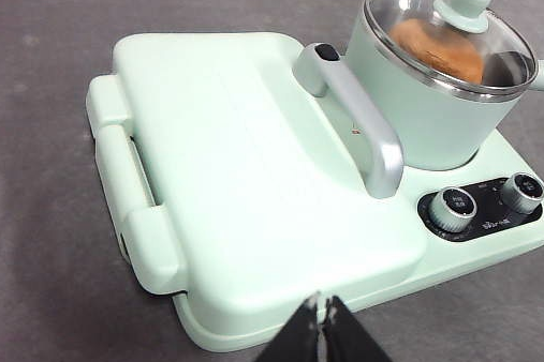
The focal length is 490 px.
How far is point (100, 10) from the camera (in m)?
0.534
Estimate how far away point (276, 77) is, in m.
0.404
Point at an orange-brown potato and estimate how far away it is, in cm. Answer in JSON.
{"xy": [436, 48], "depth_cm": 41.1}
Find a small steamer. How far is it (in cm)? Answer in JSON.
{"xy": [427, 101], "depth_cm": 37.7}
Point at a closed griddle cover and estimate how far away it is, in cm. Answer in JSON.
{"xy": [238, 152], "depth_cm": 33.6}
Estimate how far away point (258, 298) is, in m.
0.273
